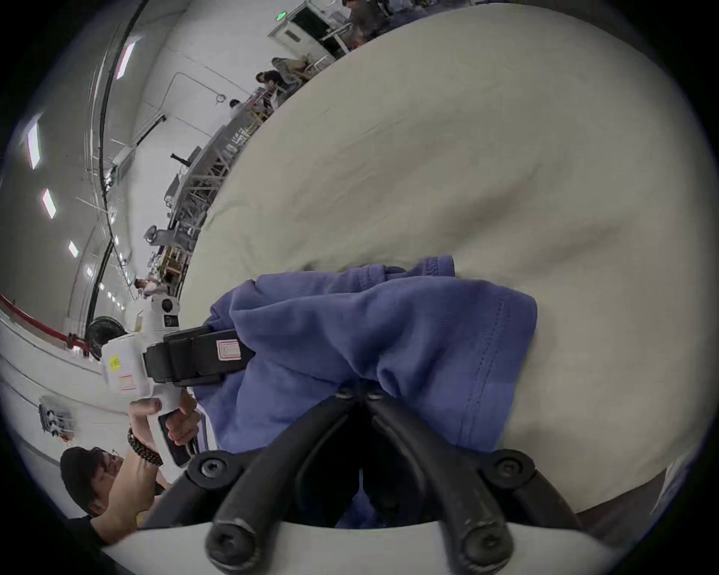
point (344,126) camera distance - 251 millimeters
range point (346,198) to point (263,219) - 186 millimeters
point (473,170) z-depth - 116 millimeters
estimated depth of point (215,281) - 389 millimeters
more distant of point (408,184) / point (346,198) - point (346,198)
range point (473,170) to point (344,126) - 228 millimeters
point (263,219) z distance from camera - 305 millimeters
sensor-to-point (383,165) distance - 171 millimeters
